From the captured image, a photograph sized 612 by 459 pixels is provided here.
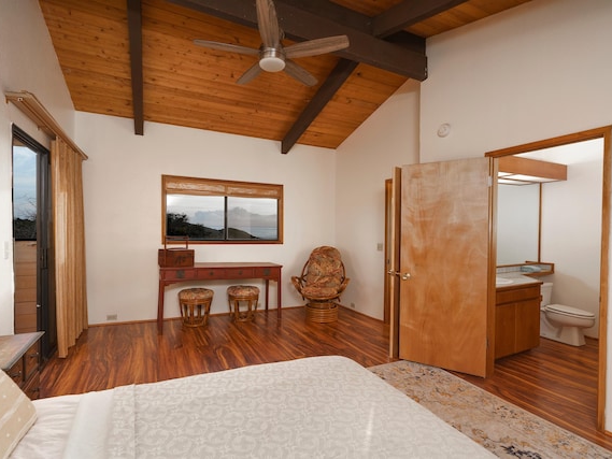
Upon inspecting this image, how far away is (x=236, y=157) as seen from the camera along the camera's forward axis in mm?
4984

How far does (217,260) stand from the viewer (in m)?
4.85

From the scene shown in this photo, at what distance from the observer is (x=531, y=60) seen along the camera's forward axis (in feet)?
9.11

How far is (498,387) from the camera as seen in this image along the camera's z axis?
281 cm

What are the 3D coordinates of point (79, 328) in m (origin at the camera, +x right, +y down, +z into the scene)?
(-2.60, 1.13, 3.64)

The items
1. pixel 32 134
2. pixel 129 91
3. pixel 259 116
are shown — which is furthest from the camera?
pixel 259 116

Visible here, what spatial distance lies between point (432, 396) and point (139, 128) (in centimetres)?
448

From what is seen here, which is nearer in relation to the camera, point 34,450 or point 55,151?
point 34,450

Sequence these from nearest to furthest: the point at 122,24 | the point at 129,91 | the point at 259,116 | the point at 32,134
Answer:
the point at 32,134 < the point at 122,24 < the point at 129,91 < the point at 259,116

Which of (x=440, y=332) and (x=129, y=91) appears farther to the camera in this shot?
(x=129, y=91)

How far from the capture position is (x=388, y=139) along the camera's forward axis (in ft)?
15.1

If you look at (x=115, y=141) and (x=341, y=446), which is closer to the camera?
(x=341, y=446)

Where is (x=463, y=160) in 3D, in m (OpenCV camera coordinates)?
(1.43, -0.63, 3.03)

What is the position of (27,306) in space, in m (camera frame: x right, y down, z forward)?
(-2.48, 0.69, 2.80)

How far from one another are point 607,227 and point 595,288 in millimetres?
2350

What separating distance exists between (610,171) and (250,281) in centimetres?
427

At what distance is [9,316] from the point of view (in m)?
2.18

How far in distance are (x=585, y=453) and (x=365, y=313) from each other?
311 centimetres

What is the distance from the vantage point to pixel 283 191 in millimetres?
5365

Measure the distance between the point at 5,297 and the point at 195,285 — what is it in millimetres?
2639

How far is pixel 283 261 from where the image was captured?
5.37 m

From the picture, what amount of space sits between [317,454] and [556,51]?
327cm

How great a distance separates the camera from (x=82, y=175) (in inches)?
157
